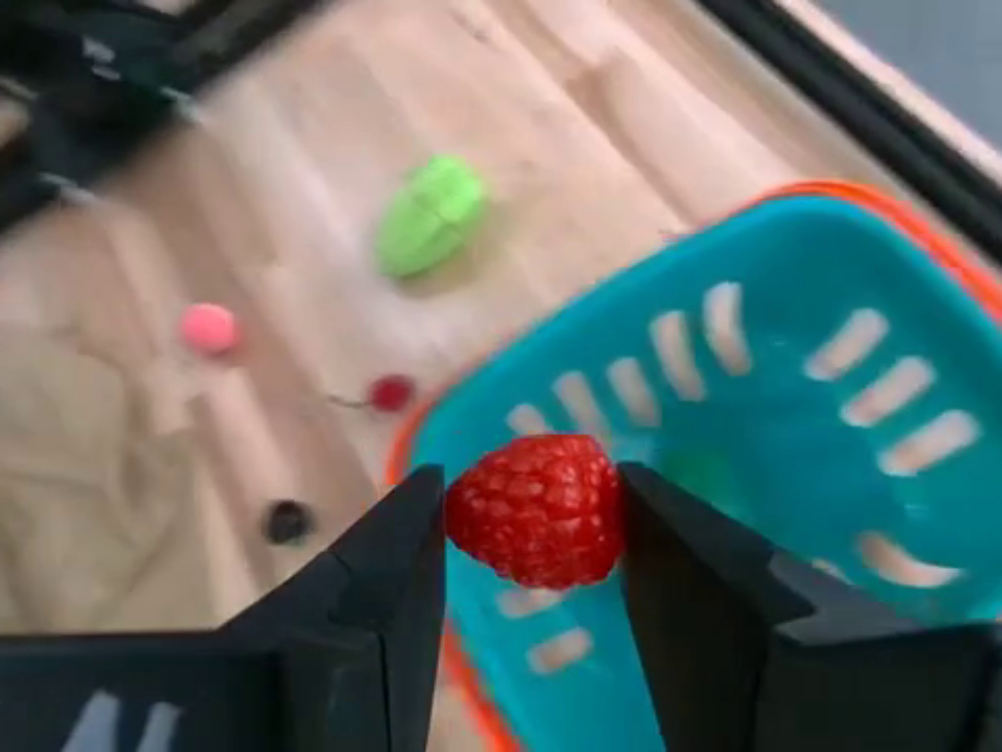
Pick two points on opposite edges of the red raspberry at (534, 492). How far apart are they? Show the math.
Real size ≈ 2.2 cm
Opposite edges: (534, 435), (534, 588)
Apparent size = 588 − 435 = 153 px
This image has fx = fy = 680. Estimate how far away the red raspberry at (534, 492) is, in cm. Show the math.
Distance from the camera = focal length × real size ÷ apparent size = 680 × 2.2 ÷ 153 = 9.8 cm
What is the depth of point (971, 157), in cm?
33.0
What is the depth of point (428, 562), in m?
0.08
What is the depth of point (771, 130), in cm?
37.8
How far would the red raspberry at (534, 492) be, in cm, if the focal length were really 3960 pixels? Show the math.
Distance from the camera = focal length × real size ÷ apparent size = 3960 × 2.2 ÷ 153 = 56.9 cm
